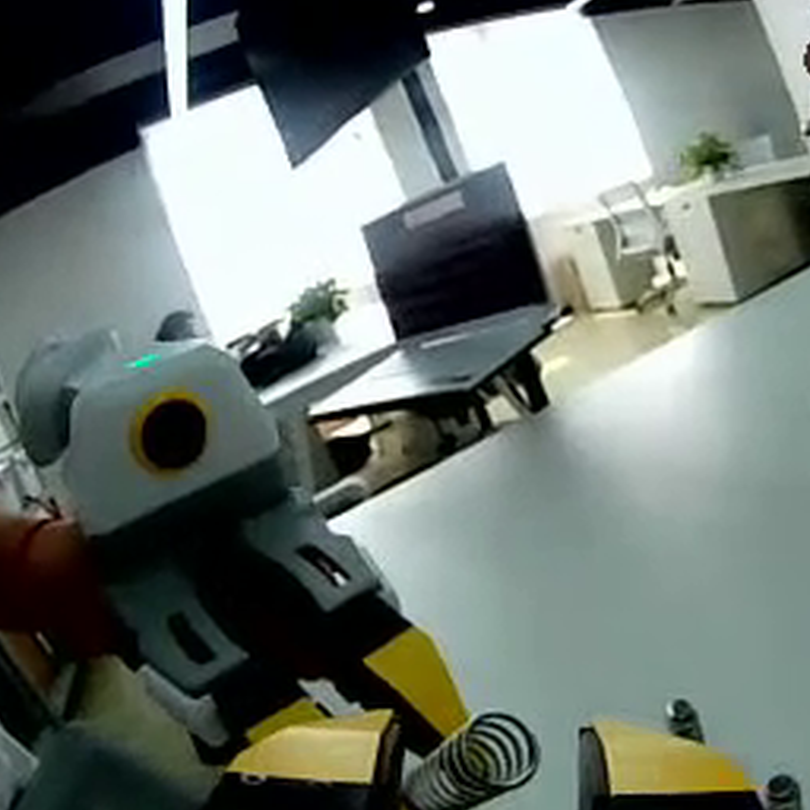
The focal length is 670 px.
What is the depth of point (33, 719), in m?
1.550
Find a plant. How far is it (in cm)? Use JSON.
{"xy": [324, 299], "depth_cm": 330.1}
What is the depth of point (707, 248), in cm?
380.1
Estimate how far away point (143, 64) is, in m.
3.132
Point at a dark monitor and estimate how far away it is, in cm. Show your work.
Position in the image: (457, 261)
Opposite edges: (430, 190), (472, 317)
Apparent span = sqrt((472 - 430)^2 + (317 - 190)^2) = 134 px
Physical span ≈ 21.8 cm
Distance from the camera = focal length * physical span / apparent span = 670 * 21.8 / 134 = 109.0 cm
